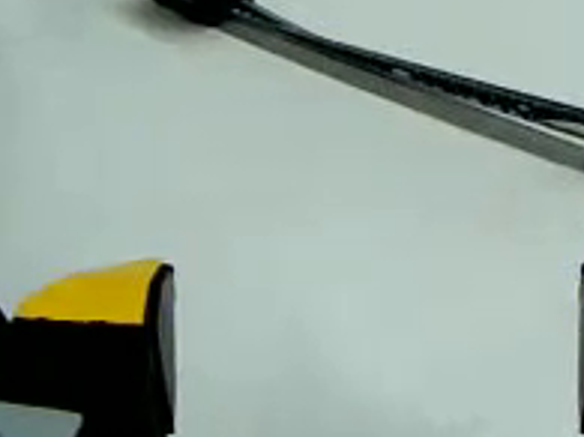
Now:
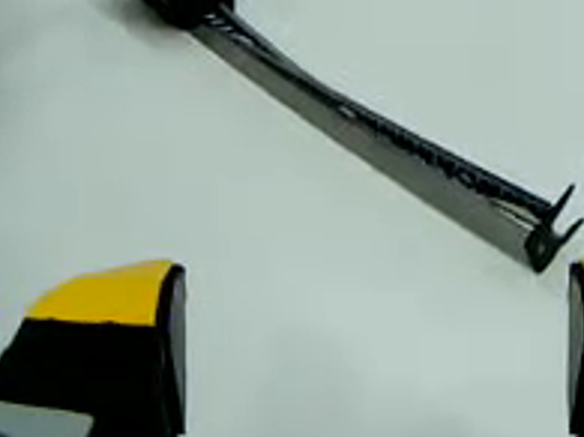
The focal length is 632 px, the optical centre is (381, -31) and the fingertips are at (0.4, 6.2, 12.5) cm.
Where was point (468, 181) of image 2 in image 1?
[525, 110]
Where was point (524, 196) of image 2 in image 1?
[579, 113]
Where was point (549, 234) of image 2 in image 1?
out of view
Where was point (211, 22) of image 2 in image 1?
[237, 16]
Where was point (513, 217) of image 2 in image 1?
[568, 135]
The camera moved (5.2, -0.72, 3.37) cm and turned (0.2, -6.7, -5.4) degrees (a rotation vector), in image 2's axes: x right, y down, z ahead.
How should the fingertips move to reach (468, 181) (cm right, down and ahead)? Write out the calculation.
Same point in image 1: (525, 110)
Lens distortion: small
Without the rotation = (525, 110) rotated by (-0.2, 6.7, 5.4) degrees = (591, 134)
Disparity in x = 591 − 468 = 123 px
Pixels from centre = 591 − 381 = 210 px
Depth = (focal length × move right − pixels from centre × move ahead) ÷ disparity = (632 × 5.2 − 210 × 3.37) ÷ 123 = (3286.4 − 707.7) ÷ 123 = 2578.7 ÷ 123 = 21.0 cm
Right of the camera ≈ 3.0 cm
Down from the camera ≈ 7.4 cm
From the fingertips = (right, down, depth) − fingertips = (3.0, 7.4, 21.0) − (0.4, 6.2, 12.5) = (2.6, 1.2, 8.5) cm
Would closing now pinch that exact spot? no
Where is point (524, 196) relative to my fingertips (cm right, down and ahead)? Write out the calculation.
Same point in image 1: (579, 113)
Lens distortion: noticeable, but triangulation still works here
Without the rotation = (579, 113) rotated by (-0.2, 6.7, 5.4) degrees = (648, 144)
Disparity in x = 648 − 524 = 124 px
Pixels from centre = 648 − 381 = 267 px
Depth = (focal length × move right − pixels from centre × move ahead) ÷ disparity = (632 × 5.2 − 267 × 3.37) ÷ 124 = (3286.4 − 899.79) ÷ 124 = 2386.61 ÷ 124 = 19.2 cm
Right of the camera ≈ 4.7 cm
Down from the camera ≈ 7.4 cm
From the fingertips = (right, down, depth) − fingertips = (4.7, 7.4, 19.2) − (0.4, 6.2, 12.5) = (4.3, 1.2, 6.7) cm
Would closing now pinch that exact spot? no
